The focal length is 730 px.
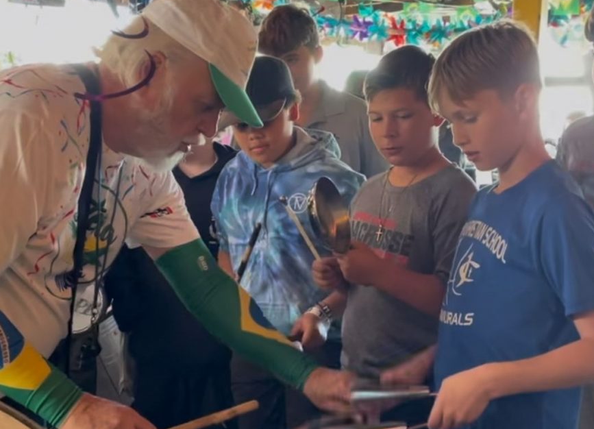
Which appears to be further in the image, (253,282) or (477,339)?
(253,282)

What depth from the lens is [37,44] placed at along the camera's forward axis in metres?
3.51

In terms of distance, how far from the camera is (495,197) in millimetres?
1216

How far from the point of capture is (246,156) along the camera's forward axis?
1911mm

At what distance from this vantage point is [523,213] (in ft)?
3.65

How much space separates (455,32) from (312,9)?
8.08ft

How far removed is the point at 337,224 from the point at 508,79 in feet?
1.43

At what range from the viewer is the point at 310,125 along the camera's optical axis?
2.34 meters

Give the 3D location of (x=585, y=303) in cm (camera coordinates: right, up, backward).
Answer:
(39, -12, -100)

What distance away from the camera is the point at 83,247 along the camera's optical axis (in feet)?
4.25

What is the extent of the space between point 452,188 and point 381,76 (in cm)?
29

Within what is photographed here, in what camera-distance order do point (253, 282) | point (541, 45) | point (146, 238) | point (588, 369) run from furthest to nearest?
1. point (541, 45)
2. point (253, 282)
3. point (146, 238)
4. point (588, 369)

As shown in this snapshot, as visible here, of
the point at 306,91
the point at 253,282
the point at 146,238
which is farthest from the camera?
the point at 306,91

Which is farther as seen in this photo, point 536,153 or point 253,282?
point 253,282

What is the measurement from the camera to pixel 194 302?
1.49m

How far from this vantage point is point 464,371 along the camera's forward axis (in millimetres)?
1063

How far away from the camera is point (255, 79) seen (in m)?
1.79

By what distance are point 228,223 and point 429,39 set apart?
22.5 feet

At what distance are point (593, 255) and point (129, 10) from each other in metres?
2.29

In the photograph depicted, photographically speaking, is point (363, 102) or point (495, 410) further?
point (363, 102)

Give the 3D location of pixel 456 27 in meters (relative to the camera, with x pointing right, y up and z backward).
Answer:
(1.74, 2.04, -8.06)

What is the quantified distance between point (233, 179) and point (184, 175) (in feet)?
0.83

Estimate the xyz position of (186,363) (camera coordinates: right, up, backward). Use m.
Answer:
(-0.29, -0.40, -1.94)
